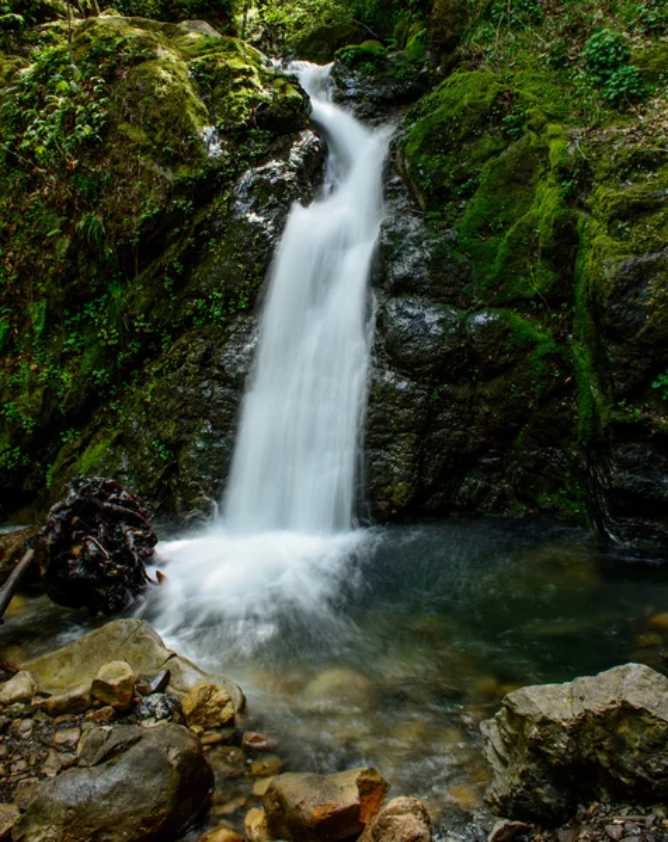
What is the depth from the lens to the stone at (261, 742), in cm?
298.0
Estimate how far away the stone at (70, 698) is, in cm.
313.7
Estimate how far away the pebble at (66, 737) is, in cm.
292.9
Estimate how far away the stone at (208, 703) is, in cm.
314.6
